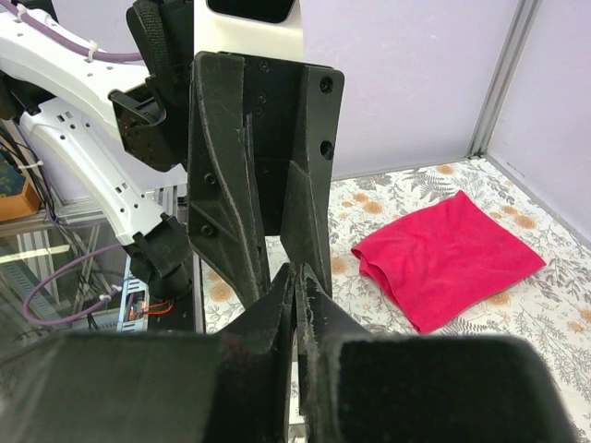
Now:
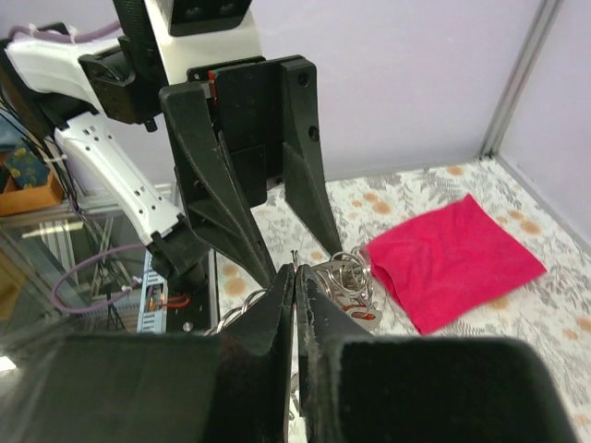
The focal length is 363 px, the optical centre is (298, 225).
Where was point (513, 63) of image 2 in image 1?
[497, 60]
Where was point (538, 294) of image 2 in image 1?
[539, 288]
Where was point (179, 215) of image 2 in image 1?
[163, 214]
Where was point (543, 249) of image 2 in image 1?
[540, 243]
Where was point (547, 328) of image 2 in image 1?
[551, 321]
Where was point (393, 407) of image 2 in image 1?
on the gripper
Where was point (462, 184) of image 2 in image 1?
[453, 182]
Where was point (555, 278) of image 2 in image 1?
[554, 271]
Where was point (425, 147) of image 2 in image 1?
[413, 147]
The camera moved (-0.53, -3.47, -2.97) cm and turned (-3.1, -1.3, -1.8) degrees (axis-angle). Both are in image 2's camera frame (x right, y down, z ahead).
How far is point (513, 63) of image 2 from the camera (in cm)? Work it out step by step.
Same point in image 1: (497, 60)
Lens distortion: small
Corrected for the turn = (497, 60) rotated by (3.1, 1.3, 1.8) degrees = (519, 40)
Disparity in y = 40 − 63 = -23 px
Pixels from centre = 40 − 225 = -185 px
Depth = (focal length × move down − pixels from centre × move ahead) / disparity = (363 × (-3.47) − (-185) × (-2.97)) / (-23) = (-1259.61 − 549.45) / (-23) = -1809.06 / (-23) = 78.7 cm
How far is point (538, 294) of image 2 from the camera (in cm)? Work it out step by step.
Same point in image 1: (539, 288)
Lens distortion: small
Corrected for the turn = (539, 288) rotated by (3.1, 1.3, 1.8) degrees = (547, 276)
Disparity in y = 276 − 294 = -18 px
Pixels from centre = 276 − 225 = 51 px
Depth = (focal length × move down − pixels from centre × move ahead) / disparity = (363 × (-3.47) − 51 × (-2.97)) / (-18) = (-1259.61 − (-151.47)) / (-18) = -1108.14 / (-18) = 61.6 cm
